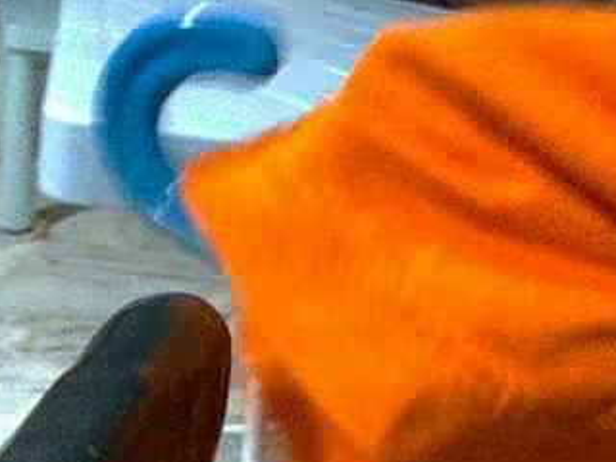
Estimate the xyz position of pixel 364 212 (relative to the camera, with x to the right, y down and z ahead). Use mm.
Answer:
(7, -2, 89)

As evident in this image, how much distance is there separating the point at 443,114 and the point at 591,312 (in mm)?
27

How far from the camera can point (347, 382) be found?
8.5 cm

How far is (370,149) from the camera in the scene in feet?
0.289

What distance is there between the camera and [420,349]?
0.268 ft

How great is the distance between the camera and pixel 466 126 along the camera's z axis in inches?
3.38

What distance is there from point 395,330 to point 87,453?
0.112ft

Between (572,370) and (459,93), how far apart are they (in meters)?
0.033

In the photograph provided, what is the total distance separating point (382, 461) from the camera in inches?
3.25

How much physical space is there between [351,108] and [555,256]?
2.8 centimetres

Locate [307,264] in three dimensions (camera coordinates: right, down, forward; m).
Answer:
(0.000, 0.004, 0.091)

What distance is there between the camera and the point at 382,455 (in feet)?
0.266

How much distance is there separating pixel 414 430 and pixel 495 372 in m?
0.010

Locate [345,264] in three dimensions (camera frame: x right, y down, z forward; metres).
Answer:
(0.004, 0.004, 0.089)

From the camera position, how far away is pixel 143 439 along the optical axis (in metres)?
0.072

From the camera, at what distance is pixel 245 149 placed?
10.5 centimetres

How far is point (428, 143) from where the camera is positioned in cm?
8.7

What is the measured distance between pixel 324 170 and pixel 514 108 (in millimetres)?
23
